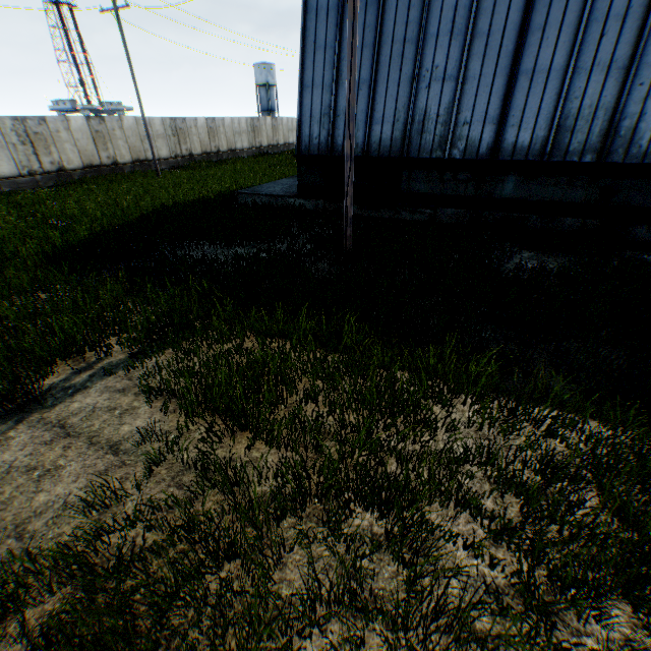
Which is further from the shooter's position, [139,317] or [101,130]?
[101,130]

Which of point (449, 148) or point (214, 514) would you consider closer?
point (214, 514)

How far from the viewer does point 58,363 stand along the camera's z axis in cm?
529

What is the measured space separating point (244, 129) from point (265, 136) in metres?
4.00

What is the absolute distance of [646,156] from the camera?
9.12 m

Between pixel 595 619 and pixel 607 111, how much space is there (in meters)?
12.2

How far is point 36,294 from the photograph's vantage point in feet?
24.8

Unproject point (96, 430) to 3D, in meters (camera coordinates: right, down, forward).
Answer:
(-2.94, 1.35, 4.17)

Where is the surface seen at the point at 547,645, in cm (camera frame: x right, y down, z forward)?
(160, 231, 235)

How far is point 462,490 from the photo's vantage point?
3.44m

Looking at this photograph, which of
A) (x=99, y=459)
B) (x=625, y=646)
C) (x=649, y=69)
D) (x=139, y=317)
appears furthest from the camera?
(x=649, y=69)

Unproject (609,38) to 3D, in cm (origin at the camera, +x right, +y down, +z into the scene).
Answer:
(766, -774, 877)

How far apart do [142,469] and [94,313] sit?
3.55 meters

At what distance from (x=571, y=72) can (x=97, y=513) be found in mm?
14301

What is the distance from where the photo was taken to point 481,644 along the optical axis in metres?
2.24

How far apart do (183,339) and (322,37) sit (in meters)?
12.2

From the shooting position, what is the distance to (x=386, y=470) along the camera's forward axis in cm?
312

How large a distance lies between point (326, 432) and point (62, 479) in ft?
9.77

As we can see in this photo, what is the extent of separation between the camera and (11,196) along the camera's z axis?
52.7 feet

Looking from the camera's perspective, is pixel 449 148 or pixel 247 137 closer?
pixel 449 148

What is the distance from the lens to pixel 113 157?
23.0 m

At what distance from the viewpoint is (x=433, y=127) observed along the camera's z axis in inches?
432

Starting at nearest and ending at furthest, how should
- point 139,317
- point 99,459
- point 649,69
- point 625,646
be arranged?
point 625,646 < point 99,459 < point 139,317 < point 649,69
